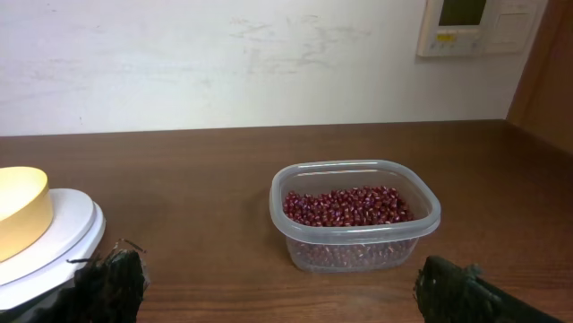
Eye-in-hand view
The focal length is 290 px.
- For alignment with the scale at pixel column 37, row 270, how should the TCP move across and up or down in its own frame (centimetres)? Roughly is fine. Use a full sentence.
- The gripper should go 23 cm to the left and 13 cm down.
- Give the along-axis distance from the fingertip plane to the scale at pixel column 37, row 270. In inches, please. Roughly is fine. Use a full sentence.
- Along the tool axis, the scale at pixel column 37, row 270 sits beyond the tool tip by 5 in.
